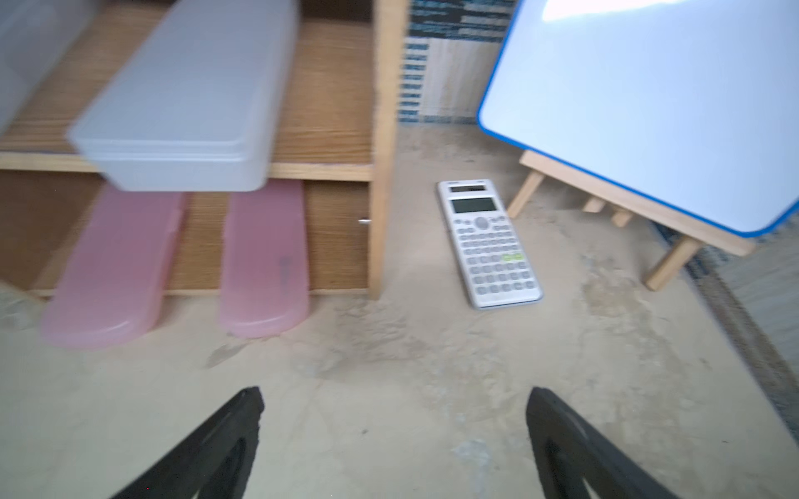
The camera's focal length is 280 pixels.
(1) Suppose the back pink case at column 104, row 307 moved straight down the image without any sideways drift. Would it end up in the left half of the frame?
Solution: Yes.
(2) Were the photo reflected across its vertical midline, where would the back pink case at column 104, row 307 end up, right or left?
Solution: Right.
